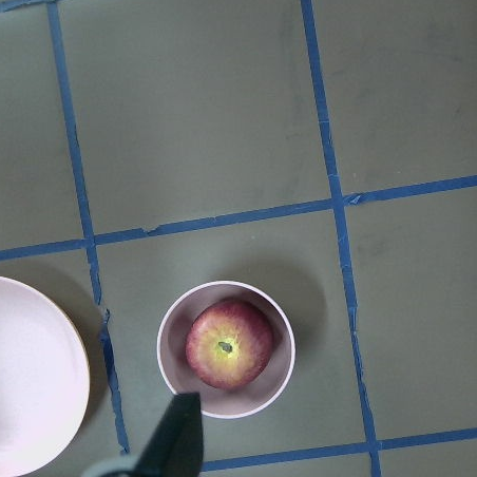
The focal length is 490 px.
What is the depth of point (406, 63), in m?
0.452
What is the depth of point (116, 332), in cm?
47.9
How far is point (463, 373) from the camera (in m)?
0.464
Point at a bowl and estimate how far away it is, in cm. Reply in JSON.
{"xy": [221, 403], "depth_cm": 43.5}
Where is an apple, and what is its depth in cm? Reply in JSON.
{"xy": [230, 337], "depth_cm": 40.7}
